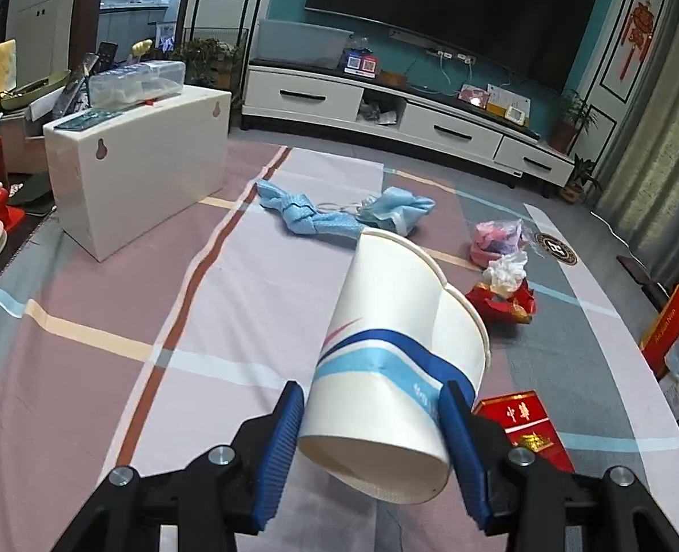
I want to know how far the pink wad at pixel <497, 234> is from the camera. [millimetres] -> 342 millimetres.
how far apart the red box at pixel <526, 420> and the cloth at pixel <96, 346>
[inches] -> 12.4 inches.
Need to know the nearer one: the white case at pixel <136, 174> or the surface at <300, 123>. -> The white case at pixel <136, 174>.
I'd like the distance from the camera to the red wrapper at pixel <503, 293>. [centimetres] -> 29.5 centimetres.
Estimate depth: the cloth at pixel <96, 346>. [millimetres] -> 208 millimetres.
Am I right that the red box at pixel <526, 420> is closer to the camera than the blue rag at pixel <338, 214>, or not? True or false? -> True.
